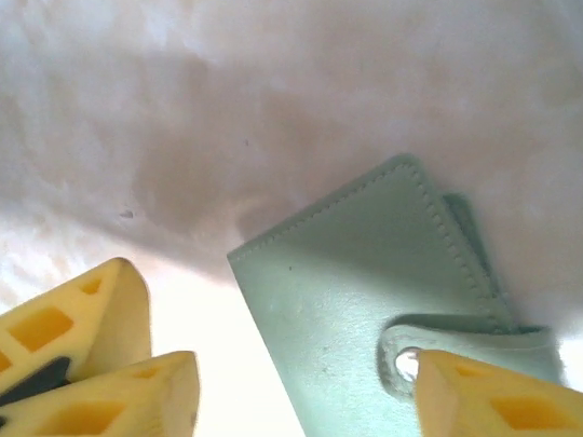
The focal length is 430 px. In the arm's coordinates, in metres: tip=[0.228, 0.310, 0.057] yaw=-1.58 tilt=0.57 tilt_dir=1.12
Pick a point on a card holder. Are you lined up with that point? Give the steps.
Card holder: pixel (353, 282)
Spot straight below the gripper: (374, 302)
Error right in the picture ≈ -0.008 m
Error up in the picture ≈ 0.005 m
Picture right, in the arm's axes = (cos(yaw), sin(yaw)) = (cos(-1.58), sin(-1.58)) = (-0.009, -1.000)
Picture up, in the arm's axes = (-sin(yaw), cos(yaw)) = (1.000, -0.009)
Move = error right × picture right + error up × picture up = -0.008 × (-0.009, -1.000) + 0.005 × (1.000, -0.009) = (0.005, 0.008) m
Target = tip + move = (0.228, 0.310) + (0.005, 0.008) = (0.233, 0.318) m
Distance to move = √(0.005² + 0.008²) = 0.009 m
Lined up (within 0.02 m)? 0.009 < 0.02, so yes
